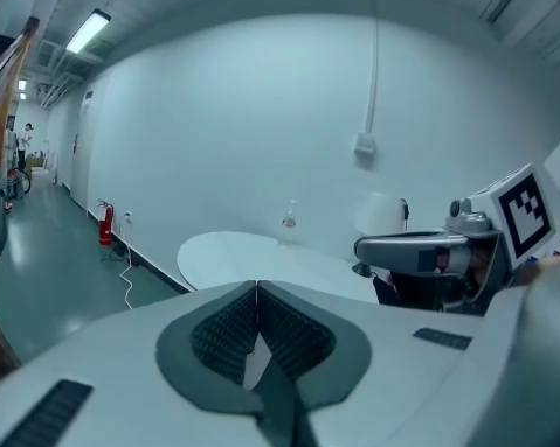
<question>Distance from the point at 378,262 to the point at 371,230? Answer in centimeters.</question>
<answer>Just about 57.7 cm.</answer>
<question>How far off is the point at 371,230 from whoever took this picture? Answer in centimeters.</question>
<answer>It's about 67.6 cm away.</answer>
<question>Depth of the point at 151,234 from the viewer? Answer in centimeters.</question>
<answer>125.1 cm.</answer>
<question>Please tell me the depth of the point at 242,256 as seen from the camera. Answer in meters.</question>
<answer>The camera is 0.687 m from the point at 242,256.</answer>
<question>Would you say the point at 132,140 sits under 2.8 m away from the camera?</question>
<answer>yes</answer>
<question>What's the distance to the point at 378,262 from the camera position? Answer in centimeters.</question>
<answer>16.4 cm.</answer>
